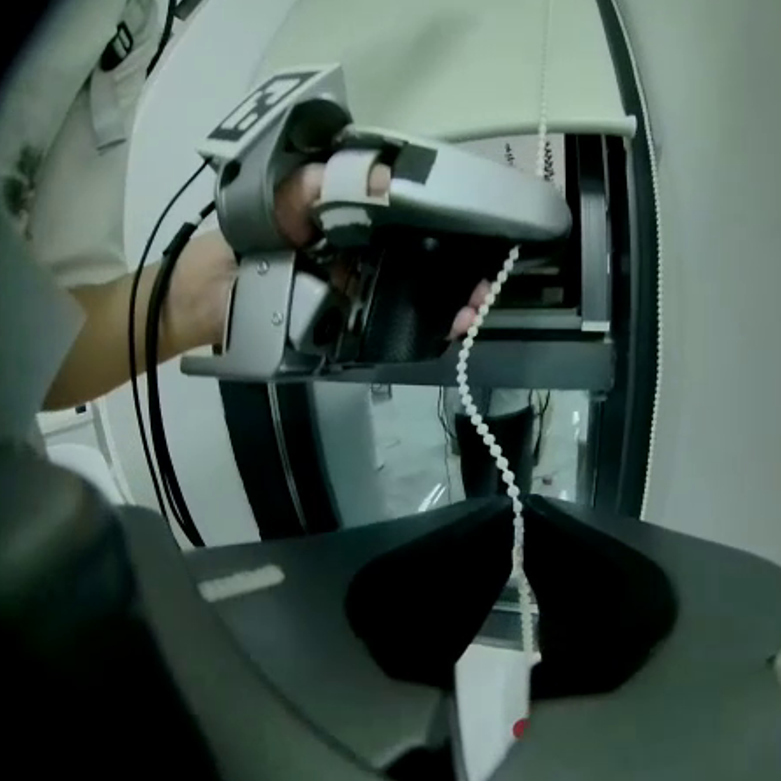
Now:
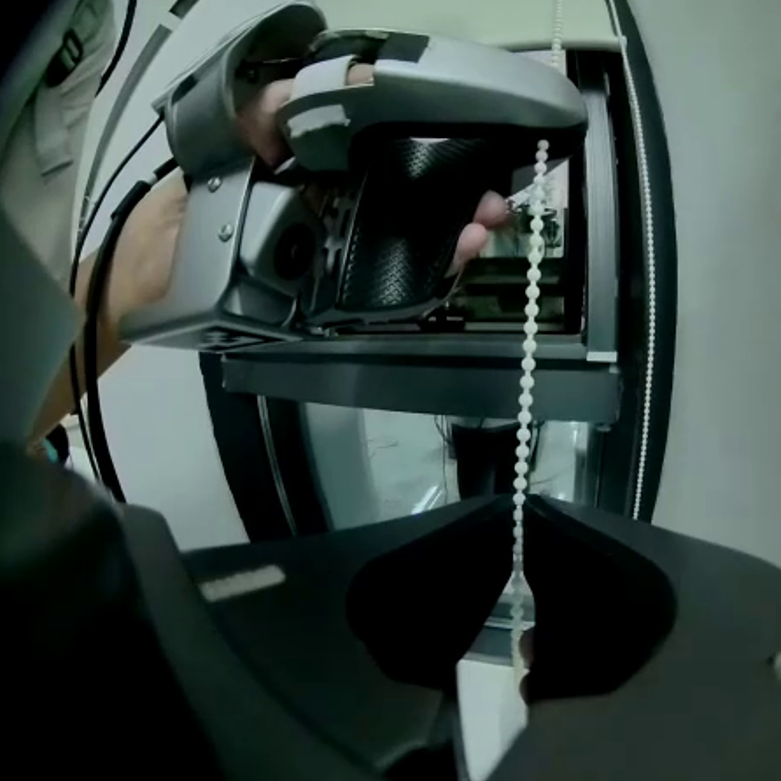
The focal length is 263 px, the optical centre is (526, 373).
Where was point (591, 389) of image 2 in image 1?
[587, 359]
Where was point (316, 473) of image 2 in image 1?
[323, 463]
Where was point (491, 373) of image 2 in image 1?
[496, 347]
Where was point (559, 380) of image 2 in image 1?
[558, 352]
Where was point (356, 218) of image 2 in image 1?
moved
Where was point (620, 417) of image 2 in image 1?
[615, 386]
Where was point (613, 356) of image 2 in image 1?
[607, 326]
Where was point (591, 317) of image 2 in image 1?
[585, 294]
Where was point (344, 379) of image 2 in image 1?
hidden
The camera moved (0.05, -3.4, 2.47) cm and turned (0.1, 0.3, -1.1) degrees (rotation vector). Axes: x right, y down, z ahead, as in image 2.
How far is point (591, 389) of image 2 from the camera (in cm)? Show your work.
Same point in image 1: (587, 359)
Lens distortion: small
Corrected for the turn = (587, 359) rotated by (-0.1, -0.3, 1.1) degrees = (586, 361)
Disparity in y = 361 - 389 = -28 px
Pixels from centre = 361 - 373 = -12 px
Depth = (focal length × move down - pixels from centre × move ahead) / disparity = (263 × (-3.4) - (-12) × 2.47) / (-28) = (-894.2 - (-29.64)) / (-28) = -864.56 / (-28) = 30.9 cm
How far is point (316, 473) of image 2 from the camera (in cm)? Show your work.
Same point in image 1: (323, 463)
Lens distortion: too large to triangulate
Estimated depth ≈ 63.5 cm
